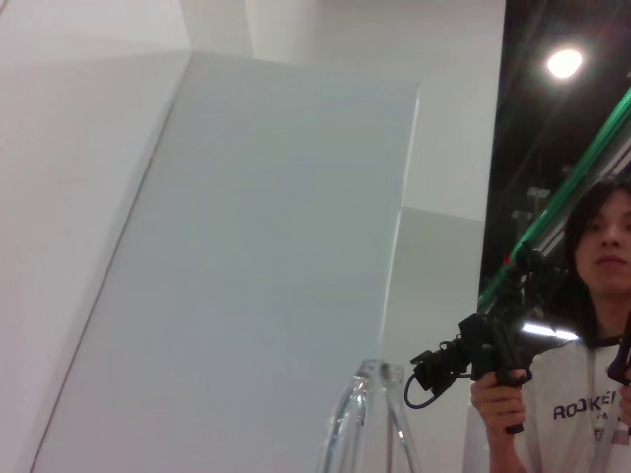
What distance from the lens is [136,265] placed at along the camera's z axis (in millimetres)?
835

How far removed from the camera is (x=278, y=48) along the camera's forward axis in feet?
6.188

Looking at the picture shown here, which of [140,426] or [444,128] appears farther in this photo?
[444,128]

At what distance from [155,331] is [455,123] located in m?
1.802

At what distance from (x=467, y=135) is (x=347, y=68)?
569 millimetres

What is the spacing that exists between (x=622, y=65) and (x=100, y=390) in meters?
4.218

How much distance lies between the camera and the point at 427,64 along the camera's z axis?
8.087ft

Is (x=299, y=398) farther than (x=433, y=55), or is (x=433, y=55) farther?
(x=433, y=55)

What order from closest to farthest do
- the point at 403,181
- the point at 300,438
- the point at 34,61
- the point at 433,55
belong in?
the point at 34,61 → the point at 300,438 → the point at 403,181 → the point at 433,55

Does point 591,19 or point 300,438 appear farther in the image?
point 591,19

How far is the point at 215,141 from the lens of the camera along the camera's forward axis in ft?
3.080

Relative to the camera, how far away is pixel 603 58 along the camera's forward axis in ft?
13.254

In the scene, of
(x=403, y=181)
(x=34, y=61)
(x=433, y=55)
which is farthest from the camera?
(x=433, y=55)

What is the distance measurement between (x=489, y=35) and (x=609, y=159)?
76.70 inches

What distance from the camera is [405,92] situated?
99.4 centimetres

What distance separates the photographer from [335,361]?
2.566 feet

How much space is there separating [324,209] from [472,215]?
1379mm

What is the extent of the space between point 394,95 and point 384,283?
339mm

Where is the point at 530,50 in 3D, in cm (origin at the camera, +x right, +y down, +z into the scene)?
(155.9, -133.5, 427.2)

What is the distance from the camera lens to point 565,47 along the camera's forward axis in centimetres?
411.8

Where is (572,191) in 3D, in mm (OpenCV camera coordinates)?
(1917, -352, 4420)

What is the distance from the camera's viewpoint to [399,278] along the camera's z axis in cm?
206.0

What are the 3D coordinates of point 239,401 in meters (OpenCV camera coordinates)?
(-0.088, 0.204, 0.758)
